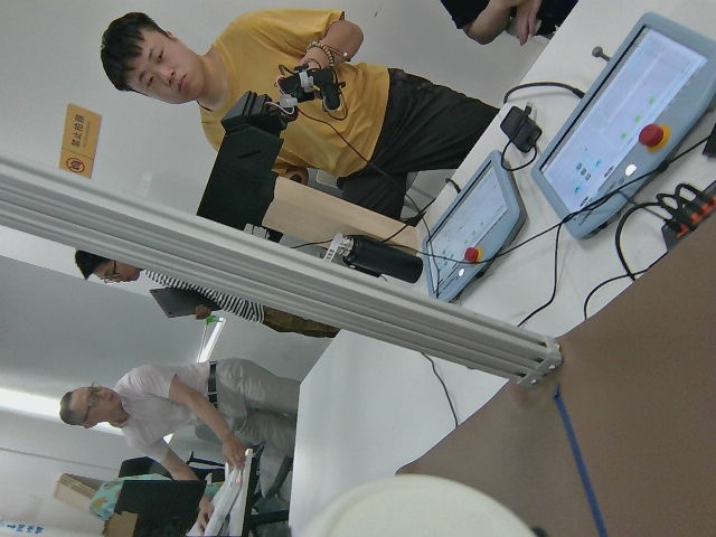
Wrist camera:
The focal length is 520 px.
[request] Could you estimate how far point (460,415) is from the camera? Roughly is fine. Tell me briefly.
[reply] Somewhere near 952mm.
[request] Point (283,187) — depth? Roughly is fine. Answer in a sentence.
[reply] The camera is 1249mm from point (283,187).
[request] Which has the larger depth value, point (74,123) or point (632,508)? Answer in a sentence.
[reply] That's point (74,123).
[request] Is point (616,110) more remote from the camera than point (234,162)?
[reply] Nope
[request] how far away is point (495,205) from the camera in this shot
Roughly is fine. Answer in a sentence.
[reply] I'd estimate 1013mm.
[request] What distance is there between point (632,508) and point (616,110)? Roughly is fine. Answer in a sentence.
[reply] My estimate is 564mm.
